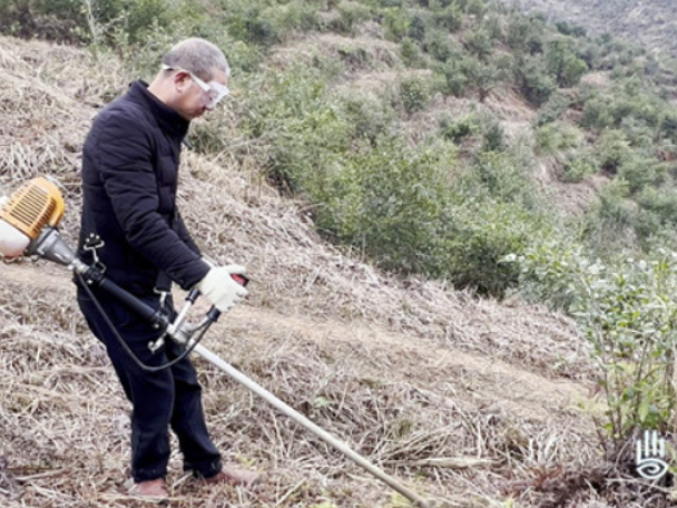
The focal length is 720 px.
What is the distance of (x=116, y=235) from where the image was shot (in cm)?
255

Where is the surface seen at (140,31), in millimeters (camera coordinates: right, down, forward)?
(-3644, -4108, 13514)

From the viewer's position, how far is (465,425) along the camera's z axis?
4.14m

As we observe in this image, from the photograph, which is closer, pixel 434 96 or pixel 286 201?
pixel 286 201

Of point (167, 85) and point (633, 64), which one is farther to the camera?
point (633, 64)

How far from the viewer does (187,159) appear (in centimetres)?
837

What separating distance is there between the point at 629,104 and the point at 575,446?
34.6 m

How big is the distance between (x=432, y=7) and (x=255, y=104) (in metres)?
29.9

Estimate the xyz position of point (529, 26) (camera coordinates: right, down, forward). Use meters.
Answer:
(10.71, -12.78, 39.76)

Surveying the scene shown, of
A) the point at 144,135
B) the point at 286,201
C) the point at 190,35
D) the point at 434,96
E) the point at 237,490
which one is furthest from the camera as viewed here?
the point at 434,96

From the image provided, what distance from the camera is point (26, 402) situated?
3746 millimetres

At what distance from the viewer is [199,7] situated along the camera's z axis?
22.9m

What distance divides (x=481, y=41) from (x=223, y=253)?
31575mm

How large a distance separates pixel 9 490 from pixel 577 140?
3042 cm

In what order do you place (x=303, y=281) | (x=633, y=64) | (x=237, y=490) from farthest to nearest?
(x=633, y=64)
(x=303, y=281)
(x=237, y=490)

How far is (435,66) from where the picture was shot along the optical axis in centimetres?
3093

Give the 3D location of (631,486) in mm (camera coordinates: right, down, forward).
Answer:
(1325, 1049, 3175)

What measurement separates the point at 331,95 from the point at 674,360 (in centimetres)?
1317

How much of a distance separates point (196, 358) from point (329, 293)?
2519mm

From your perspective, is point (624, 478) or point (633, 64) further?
point (633, 64)

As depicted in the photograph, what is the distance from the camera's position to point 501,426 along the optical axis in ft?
13.7

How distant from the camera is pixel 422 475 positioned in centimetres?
372

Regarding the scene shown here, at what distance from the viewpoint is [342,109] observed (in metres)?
13.9
